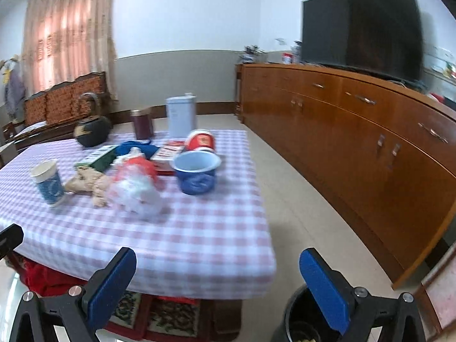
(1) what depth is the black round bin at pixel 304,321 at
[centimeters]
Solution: 49.2 cm
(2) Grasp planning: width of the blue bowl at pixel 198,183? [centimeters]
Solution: 6.6 cm
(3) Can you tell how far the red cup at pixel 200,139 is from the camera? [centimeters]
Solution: 40.2 cm
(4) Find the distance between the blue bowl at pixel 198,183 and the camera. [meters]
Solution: 0.320 m
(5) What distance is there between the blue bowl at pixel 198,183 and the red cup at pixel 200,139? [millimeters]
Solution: 126 mm
